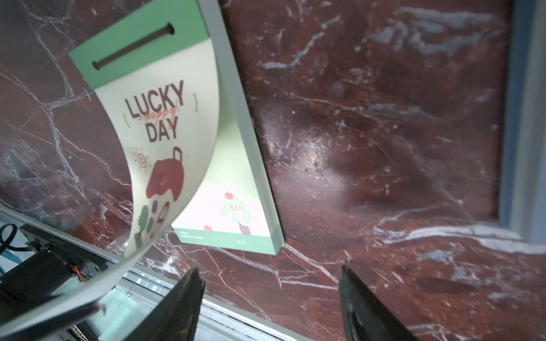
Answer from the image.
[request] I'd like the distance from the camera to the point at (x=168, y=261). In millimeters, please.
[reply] Its depth is about 229 mm.
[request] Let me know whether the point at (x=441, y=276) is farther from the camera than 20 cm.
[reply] no
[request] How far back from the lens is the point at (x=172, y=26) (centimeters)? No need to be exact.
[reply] Depth: 8 cm.
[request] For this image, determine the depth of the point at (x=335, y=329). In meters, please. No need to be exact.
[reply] Depth: 0.18 m.
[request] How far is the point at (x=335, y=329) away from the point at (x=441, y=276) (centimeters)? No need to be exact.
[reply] Around 11 cm.
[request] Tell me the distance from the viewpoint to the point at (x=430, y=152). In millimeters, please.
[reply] 89 mm or so.
